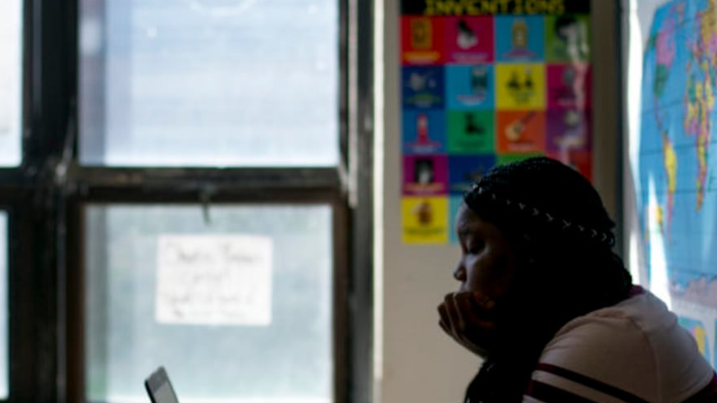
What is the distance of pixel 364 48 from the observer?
2.54m

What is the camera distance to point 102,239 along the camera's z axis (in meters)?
2.52

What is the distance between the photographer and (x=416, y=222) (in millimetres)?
2452

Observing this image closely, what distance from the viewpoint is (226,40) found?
2.54 m

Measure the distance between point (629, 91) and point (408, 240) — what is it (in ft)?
1.83

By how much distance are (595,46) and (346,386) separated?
3.09ft

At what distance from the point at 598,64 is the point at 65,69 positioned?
120 cm

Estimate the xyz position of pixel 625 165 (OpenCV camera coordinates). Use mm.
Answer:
(556, -74, 2364)

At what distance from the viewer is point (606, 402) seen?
4.42 ft

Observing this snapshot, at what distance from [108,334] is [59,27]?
718 mm

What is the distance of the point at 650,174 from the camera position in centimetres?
219

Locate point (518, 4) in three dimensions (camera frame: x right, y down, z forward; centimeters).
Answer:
(35, -43, 248)

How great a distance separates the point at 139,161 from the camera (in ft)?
8.29

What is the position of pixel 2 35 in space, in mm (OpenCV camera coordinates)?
(-826, -385, 2526)

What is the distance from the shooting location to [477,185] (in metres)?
1.57

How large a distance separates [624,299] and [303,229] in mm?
1167

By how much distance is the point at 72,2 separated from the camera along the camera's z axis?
99.4 inches

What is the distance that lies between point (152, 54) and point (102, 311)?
60 cm
